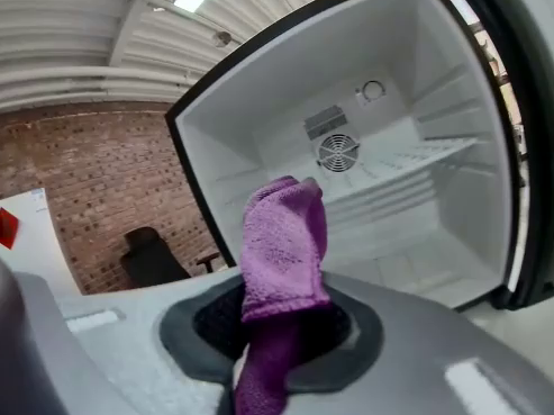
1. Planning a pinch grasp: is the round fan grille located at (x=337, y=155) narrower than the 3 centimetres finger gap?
nope
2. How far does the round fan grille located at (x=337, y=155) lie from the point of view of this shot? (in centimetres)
roughly 32.1 centimetres
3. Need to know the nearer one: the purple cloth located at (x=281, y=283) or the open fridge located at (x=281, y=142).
the purple cloth
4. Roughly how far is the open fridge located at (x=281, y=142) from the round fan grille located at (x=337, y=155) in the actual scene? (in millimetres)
roughly 131 millimetres
